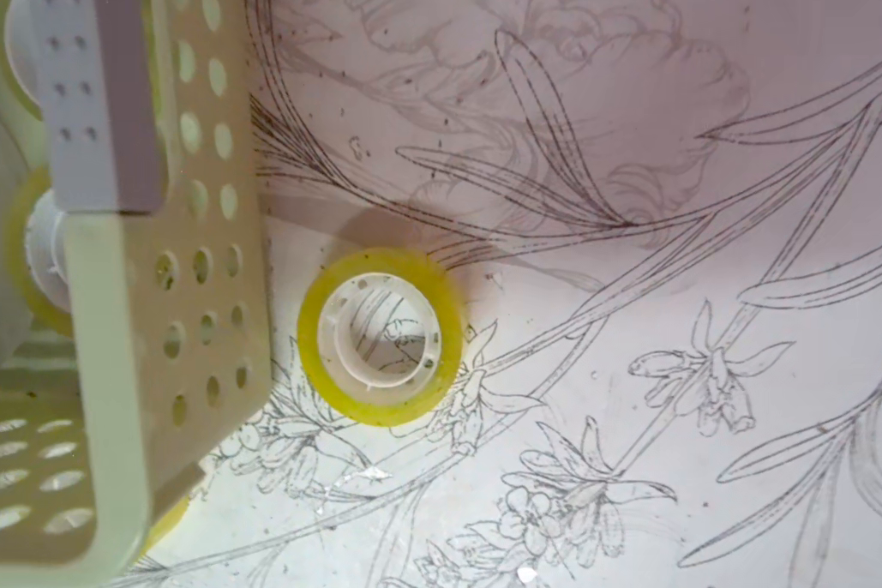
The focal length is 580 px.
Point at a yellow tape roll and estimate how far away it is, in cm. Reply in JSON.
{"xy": [378, 279], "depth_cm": 17.0}
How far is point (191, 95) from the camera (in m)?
0.135
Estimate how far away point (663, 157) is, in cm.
16.5
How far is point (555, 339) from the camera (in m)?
0.178
